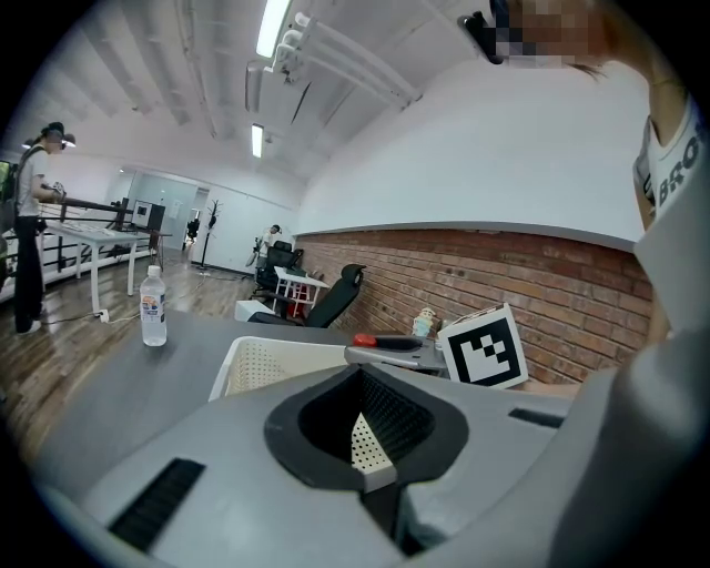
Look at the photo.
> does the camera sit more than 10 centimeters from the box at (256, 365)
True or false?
True
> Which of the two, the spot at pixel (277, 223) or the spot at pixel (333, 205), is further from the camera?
spot at pixel (277, 223)
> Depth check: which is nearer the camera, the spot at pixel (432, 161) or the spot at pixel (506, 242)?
spot at pixel (506, 242)
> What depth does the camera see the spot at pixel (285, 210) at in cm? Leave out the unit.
432.3
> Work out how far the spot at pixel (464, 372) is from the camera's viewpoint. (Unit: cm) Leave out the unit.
11.8
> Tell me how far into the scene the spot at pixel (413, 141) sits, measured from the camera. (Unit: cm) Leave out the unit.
105.9
